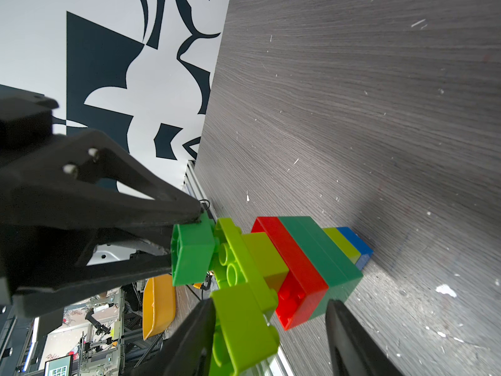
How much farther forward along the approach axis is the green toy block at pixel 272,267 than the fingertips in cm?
Around 2.6 cm to go.
